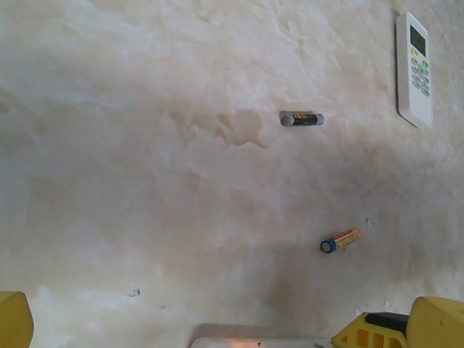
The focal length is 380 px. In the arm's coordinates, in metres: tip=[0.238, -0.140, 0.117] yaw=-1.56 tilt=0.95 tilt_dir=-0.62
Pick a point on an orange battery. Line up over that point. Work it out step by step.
Orange battery: at (340, 240)
Going straight down, the gripper lands at: (71, 293)
Gap right in the picture ~ 0.195 m
Gap up in the picture ~ 0.036 m
Picture right, in the arm's axes = (cos(yaw), sin(yaw)) = (cos(-1.56), sin(-1.56)) = (0.011, -1.000)
Picture up, in the arm's axes = (-sin(yaw), cos(yaw)) = (1.000, 0.011)
Move = gap right * picture right + gap up * picture up = 0.195 * (0.011, -1.000) + 0.036 * (1.000, 0.011) = (0.038, -0.195) m
Goal = tip + move = (0.238, -0.140) + (0.038, -0.195) = (0.276, -0.335) m
Distance to move = sqrt(0.038**2 + (-0.195)**2) = 0.199 m
Lined up before the move (within 0.02 m)? 0.199 >= 0.02, so no
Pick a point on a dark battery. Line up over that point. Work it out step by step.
Dark battery: at (301, 119)
Going straight down, the gripper lands at: (71, 293)
Gap right in the picture ~ 0.152 m
Gap up in the picture ~ 0.123 m
Picture right, in the arm's axes = (cos(yaw), sin(yaw)) = (cos(-1.56), sin(-1.56)) = (0.011, -1.000)
Picture up, in the arm's axes = (-sin(yaw), cos(yaw)) = (1.000, 0.011)
Move = gap right * picture right + gap up * picture up = 0.152 * (0.011, -1.000) + 0.123 * (1.000, 0.011) = (0.125, -0.151) m
Goal = tip + move = (0.238, -0.140) + (0.125, -0.151) = (0.363, -0.291) m
Distance to move = sqrt(0.125**2 + (-0.151)**2) = 0.196 m
Lined up before the move (within 0.02 m)? 0.196 >= 0.02, so no
